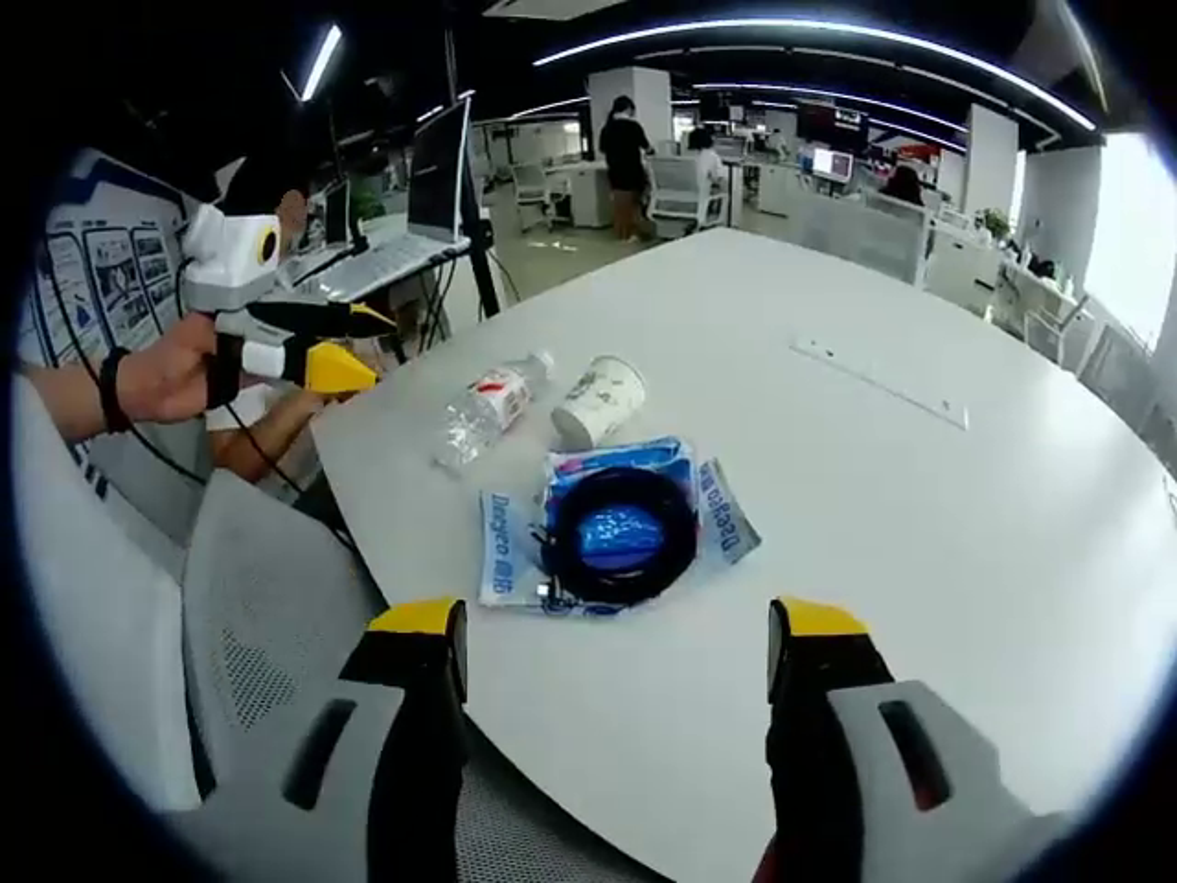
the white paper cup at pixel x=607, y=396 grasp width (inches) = 2
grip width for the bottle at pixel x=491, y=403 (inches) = 2
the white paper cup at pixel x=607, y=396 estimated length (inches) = 4
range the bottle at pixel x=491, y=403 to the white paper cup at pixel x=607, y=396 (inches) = 5
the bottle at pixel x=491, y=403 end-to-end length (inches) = 7
